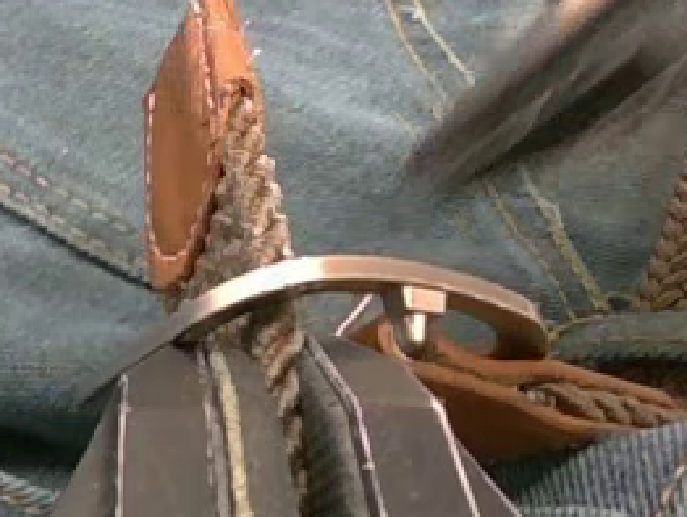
Q: When you look at this picture and think about how far things are from the camera, which would you say is nearer, the point at [51, 389] or the point at [90, 502]?
A: point at [90, 502]
Q: What's the camera's distance to the point at [305, 116] in inches?
A: 8.4
Q: The point at [680, 56]: more than 2.4 inches from the lens or not? (yes/no)
A: yes
Q: closest to cam between the point at [439, 240] and the point at [436, 347]?
A: point at [436, 347]
Q: distance camera the point at [11, 507]
In inches, please.
A: 5.4
Q: Estimate how far the point at [680, 56] lies from the point at [51, 389] in the physical scene. In inches, please.
A: 3.9
Q: Length of the straight line joining the point at [90, 502] and the point at [439, 240] in inches?
A: 5.6
